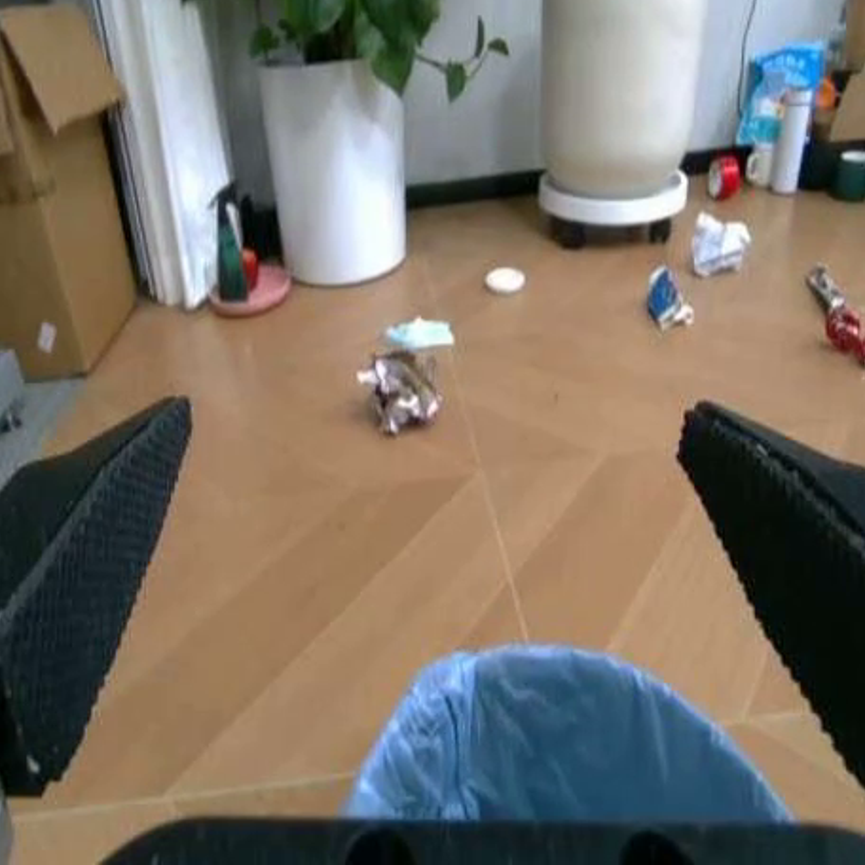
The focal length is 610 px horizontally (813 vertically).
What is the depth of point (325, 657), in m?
0.743
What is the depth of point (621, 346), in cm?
125.7
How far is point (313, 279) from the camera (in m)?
1.637
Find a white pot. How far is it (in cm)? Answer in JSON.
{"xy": [334, 124], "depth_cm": 147.5}
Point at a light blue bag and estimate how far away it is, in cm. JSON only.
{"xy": [515, 733], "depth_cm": 40.6}
